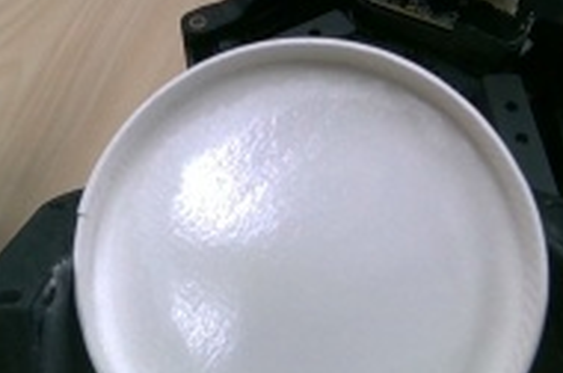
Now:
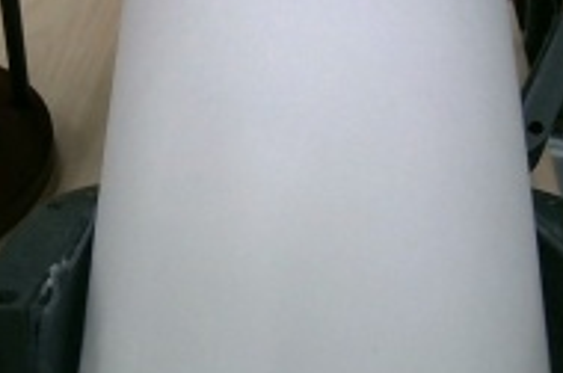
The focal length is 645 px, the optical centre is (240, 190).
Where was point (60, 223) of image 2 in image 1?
on the gripper
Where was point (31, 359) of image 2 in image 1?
on the gripper
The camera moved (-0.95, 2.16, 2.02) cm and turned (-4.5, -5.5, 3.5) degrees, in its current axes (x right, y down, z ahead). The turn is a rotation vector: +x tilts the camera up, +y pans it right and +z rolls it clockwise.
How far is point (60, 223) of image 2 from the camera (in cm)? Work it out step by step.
Match in image 1: it moves with the camera, so can't triangulate
Estimated depth ≈ 8.4 cm
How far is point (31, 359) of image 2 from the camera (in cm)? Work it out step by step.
Match in image 1: it moves with the camera, so can't triangulate
Estimated depth ≈ 6.7 cm
